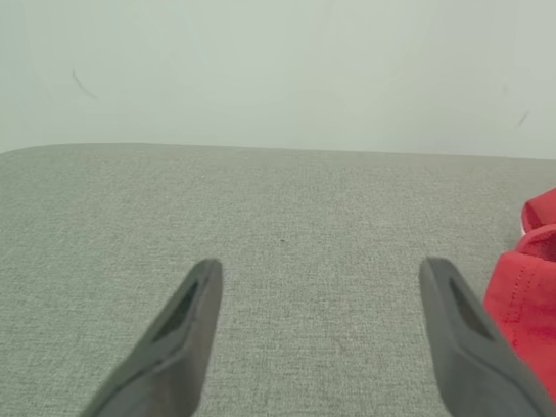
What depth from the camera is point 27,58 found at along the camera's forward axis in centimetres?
62.3

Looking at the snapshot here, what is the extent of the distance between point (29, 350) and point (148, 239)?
0.10 metres

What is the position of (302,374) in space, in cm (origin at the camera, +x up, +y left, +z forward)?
(-7.5, -1.0, 21.8)

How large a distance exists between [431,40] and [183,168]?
0.35 meters

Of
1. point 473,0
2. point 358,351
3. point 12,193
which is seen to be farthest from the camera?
point 473,0

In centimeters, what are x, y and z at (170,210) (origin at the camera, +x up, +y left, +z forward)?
(-0.1, 7.4, 34.9)

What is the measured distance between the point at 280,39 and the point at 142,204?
33.1 cm

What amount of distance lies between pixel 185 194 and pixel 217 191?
2.3 cm

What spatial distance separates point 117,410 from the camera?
70mm

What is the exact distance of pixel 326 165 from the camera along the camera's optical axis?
427 millimetres

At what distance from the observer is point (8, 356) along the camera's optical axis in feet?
0.77

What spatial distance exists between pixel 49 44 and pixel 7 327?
46.3cm

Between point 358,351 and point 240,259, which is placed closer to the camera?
point 358,351

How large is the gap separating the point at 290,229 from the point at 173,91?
37.3cm

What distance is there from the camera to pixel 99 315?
0.835 ft

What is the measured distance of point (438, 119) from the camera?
630 millimetres

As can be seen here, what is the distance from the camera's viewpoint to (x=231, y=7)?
59.3cm

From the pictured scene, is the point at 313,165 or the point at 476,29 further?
the point at 476,29

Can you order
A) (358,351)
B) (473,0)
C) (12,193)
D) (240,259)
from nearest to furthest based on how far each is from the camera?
(358,351)
(240,259)
(12,193)
(473,0)

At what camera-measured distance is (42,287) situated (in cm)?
27.6

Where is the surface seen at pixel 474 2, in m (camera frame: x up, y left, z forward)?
(0.238, -0.226, 0.577)

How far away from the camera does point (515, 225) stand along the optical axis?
32.5 cm

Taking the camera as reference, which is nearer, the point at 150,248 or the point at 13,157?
the point at 150,248
